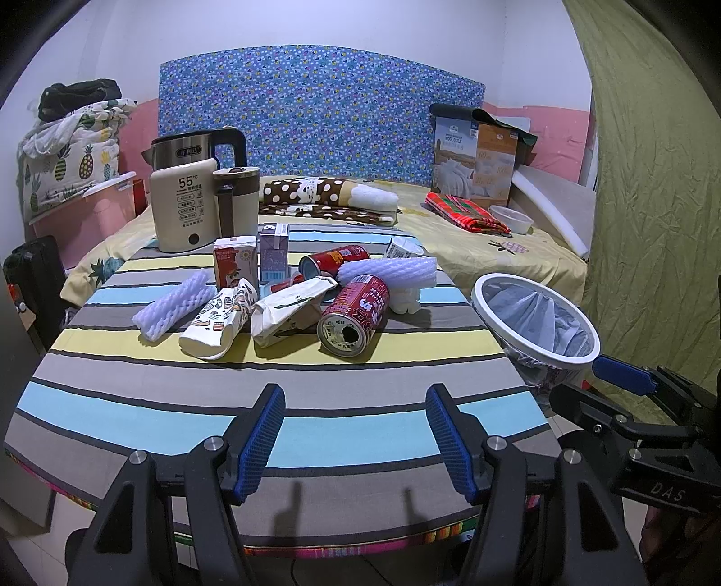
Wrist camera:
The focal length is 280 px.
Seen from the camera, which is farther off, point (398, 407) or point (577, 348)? Point (577, 348).
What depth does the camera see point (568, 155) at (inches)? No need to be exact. 36 in.
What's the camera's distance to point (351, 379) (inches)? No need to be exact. 9 in.
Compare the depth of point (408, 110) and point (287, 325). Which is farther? Point (408, 110).
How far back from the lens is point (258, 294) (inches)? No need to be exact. 13 in.
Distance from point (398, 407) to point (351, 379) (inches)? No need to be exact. 2 in.
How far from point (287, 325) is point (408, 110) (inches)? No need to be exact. 63 in.
